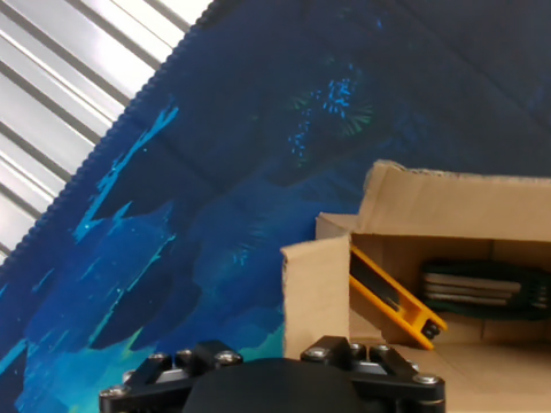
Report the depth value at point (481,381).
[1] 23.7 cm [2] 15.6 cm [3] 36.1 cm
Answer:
3
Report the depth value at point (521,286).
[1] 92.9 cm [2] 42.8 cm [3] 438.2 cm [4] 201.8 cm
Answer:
2
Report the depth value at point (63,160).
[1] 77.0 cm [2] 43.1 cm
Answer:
2
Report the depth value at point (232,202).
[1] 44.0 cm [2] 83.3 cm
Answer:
1
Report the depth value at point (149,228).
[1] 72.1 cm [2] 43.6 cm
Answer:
2
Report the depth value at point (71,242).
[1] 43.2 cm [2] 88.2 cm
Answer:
1
